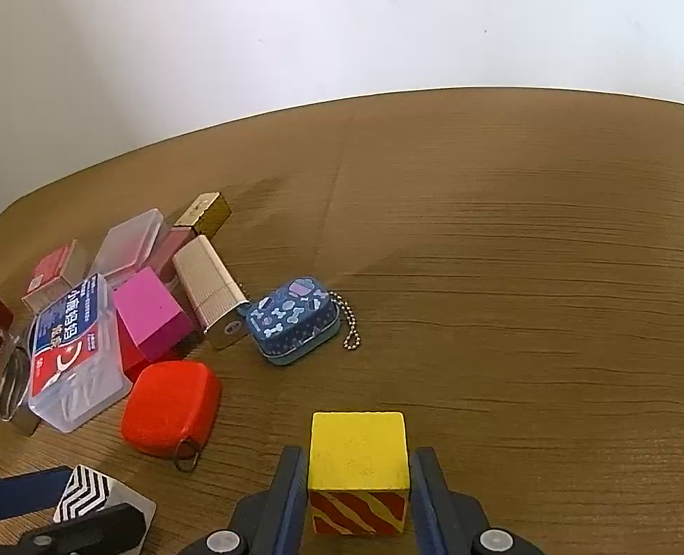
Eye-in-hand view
- farther from viewpoint the yellow cube near (357, 451) vs the spot at (358, 262): The spot at (358, 262)
- camera-to-spot at (158, 83) distance: 45 cm
- depth at the spot at (12, 472): 22 cm
- depth to the spot at (569, 243): 23 cm
- range to the spot at (442, 313): 22 cm
- distance from the spot at (657, 98) to the yellow cube near (357, 451): 45 cm
